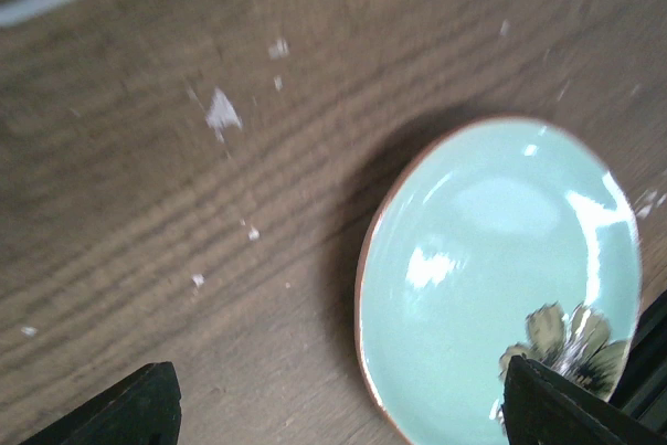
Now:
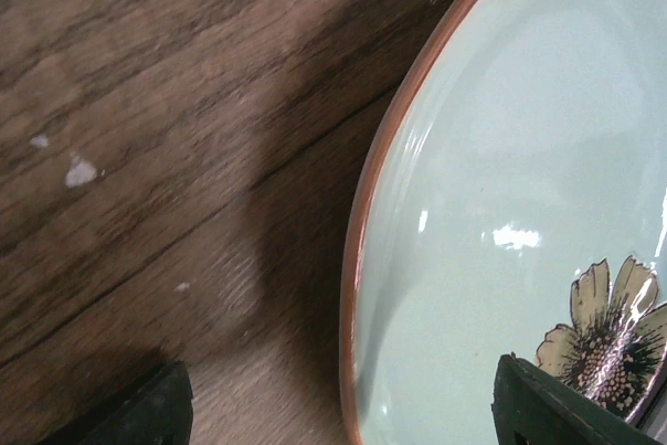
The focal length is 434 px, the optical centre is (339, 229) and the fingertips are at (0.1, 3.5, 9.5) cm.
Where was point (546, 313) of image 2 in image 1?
[504, 332]
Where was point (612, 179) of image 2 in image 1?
[552, 252]
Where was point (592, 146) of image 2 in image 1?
[529, 231]
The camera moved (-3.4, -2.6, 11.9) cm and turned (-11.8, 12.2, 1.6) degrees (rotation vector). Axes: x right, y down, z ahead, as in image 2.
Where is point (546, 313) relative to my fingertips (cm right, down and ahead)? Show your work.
Same point in image 1: (504, 332)
Lens distortion: small
With the camera's turn undone = (504, 332) rotated by (11.8, -12.2, -1.6) degrees = (403, 234)
Disparity in x = 403 - 546 = -143 px
Pixels from centre = 403 - 339 = 64 px
Depth = (focal length * move right - pixels from centre * move ahead) / disparity = (434 * (-3.4) - 64 * 11.9) / (-143) = (-1475.6 - 761.6) / (-143) = -2237.2 / (-143) = 15.6 cm
Right of the camera = (x - centre x) * depth / focal length = (546 - 339) * 15.6 / 434 = 7.4 cm
Down from the camera = (y - centre y) * depth / focal length = (313 - 229) * 15.6 / 434 = 3.0 cm
From the fingertips = (right, down, depth) - fingertips = (7.4, 3.0, 15.6) - (0.1, 3.5, 9.5) = (7.3, -0.5, 6.1) cm
Between the fingers? no
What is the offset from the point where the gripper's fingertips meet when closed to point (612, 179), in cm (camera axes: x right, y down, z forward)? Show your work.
Same point in image 1: (552, 252)
Lens distortion: small
With the camera's turn undone = (552, 252) rotated by (11.8, -12.2, -1.6) degrees = (447, 159)
Disparity in x = 447 - 612 = -165 px
Pixels from centre = 447 - 339 = 108 px
Depth = (focal length * move right - pixels from centre * move ahead) / disparity = (434 * (-3.4) - 108 * 11.9) / (-165) = (-1475.6 - 1285.2) / (-165) = -2760.8 / (-165) = 16.7 cm
Right of the camera = (x - centre x) * depth / focal length = (612 - 339) * 16.7 / 434 = 10.5 cm
Down from the camera = (y - centre y) * depth / focal length = (179 - 229) * 16.7 / 434 = -1.9 cm
From the fingertips = (right, down, depth) - fingertips = (10.5, -1.9, 16.7) - (0.1, 3.5, 9.5) = (10.4, -5.4, 7.2) cm
Between the fingers? no
